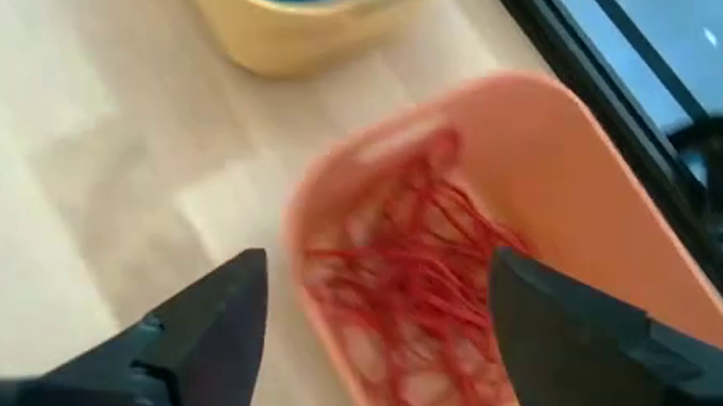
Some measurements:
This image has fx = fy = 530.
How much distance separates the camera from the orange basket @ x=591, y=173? 241 mm
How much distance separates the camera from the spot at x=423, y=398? 253 mm
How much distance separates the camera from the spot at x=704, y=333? 232 mm
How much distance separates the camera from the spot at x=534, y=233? 282 mm
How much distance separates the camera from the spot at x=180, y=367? 61 mm
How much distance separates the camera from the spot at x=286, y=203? 262 mm
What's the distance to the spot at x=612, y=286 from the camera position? 259 mm
